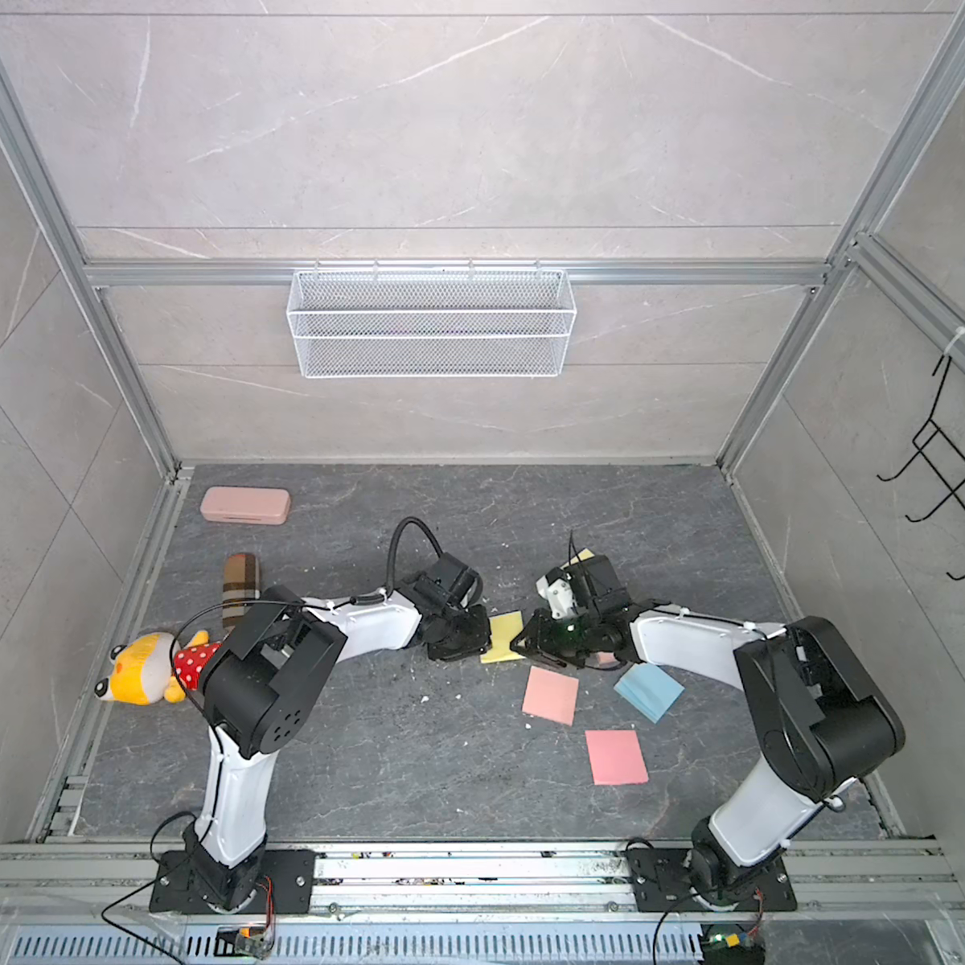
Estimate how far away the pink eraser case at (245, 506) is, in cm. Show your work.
Real size ≈ 17.5 cm
Endpoints: (200, 506), (290, 506)
Apparent size = 290 − 200 = 90 px
Focal length ≈ 590 px
Depth = focal length × real size ÷ apparent size = 590 × 17.5 ÷ 90 = 114.7 cm
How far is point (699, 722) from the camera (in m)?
0.888
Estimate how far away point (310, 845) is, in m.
0.784
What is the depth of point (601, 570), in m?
0.778
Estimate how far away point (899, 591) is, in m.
0.847
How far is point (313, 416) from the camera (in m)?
1.186
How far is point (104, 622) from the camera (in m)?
1.046
